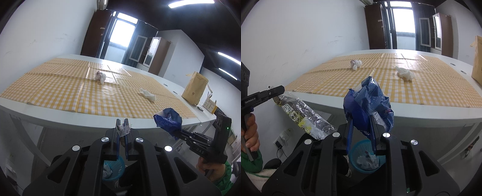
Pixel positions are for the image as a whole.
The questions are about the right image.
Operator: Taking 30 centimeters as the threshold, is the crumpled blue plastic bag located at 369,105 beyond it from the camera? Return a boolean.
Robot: false
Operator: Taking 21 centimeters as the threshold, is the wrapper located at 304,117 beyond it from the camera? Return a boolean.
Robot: false
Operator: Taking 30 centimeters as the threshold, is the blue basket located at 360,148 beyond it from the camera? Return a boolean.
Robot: true
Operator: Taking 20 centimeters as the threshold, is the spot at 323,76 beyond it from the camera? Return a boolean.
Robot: true
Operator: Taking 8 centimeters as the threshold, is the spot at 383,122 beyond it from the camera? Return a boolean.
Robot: true
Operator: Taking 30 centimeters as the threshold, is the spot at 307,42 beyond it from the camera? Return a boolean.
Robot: true
